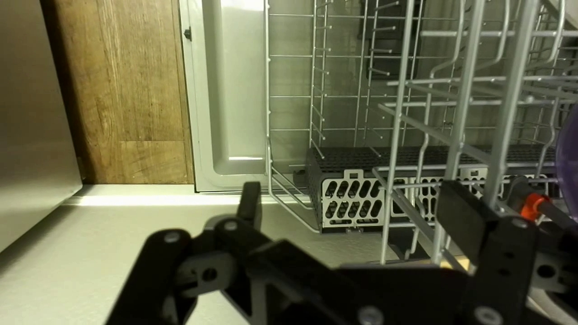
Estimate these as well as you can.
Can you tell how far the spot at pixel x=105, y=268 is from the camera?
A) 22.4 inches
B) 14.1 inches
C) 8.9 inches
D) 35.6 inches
A) 22.4 inches
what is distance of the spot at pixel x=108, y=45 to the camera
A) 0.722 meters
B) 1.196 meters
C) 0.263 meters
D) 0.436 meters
A) 0.722 meters
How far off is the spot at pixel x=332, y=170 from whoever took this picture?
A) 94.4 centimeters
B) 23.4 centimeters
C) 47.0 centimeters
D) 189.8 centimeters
C) 47.0 centimeters
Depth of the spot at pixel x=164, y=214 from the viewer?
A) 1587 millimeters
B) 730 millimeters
B) 730 millimeters
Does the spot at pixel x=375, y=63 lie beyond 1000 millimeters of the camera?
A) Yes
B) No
B) No
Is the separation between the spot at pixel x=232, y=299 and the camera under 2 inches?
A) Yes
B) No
B) No
